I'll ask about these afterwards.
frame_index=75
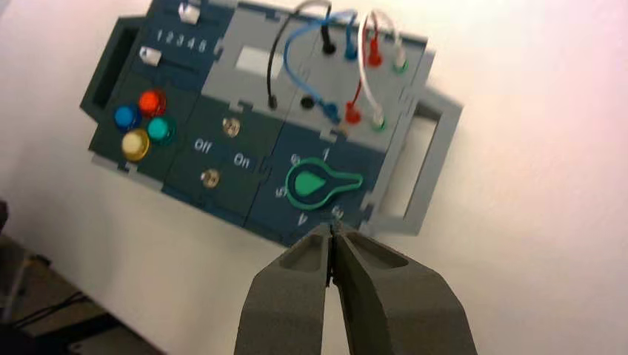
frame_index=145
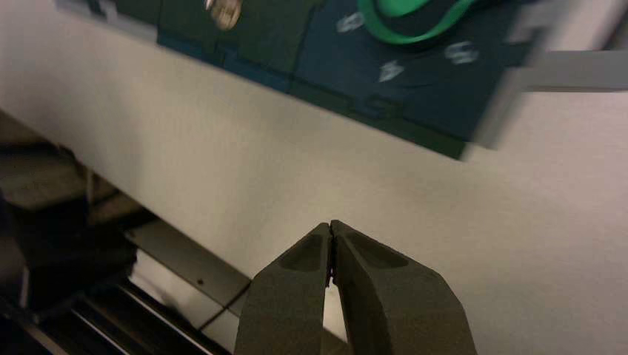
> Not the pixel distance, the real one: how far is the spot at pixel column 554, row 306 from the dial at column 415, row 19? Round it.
23 cm.
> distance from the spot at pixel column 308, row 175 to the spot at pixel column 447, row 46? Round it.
16 cm.
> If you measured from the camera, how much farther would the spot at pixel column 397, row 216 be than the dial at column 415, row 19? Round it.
13 cm.
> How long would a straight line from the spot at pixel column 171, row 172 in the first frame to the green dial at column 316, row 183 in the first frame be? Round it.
16 cm.
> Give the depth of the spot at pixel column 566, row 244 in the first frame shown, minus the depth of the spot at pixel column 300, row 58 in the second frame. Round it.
14 cm.
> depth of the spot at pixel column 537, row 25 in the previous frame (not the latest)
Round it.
34 cm.
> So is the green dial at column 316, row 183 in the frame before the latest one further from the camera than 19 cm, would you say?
Yes.
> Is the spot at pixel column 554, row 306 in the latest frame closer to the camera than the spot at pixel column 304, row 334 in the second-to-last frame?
No.
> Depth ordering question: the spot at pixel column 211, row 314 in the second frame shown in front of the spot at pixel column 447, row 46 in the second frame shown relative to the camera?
No.
